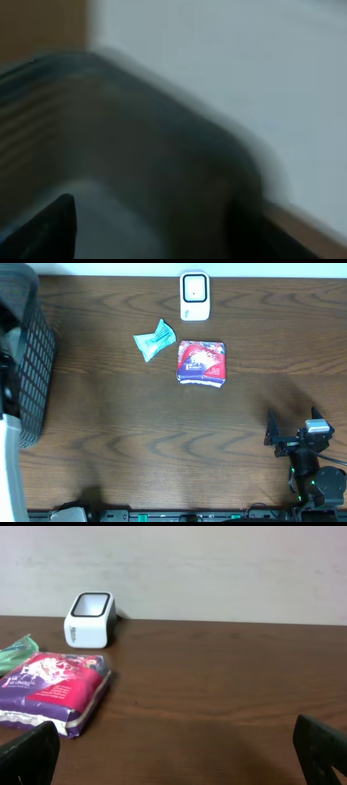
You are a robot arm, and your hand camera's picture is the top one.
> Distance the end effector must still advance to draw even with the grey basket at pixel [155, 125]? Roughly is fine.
24 cm.
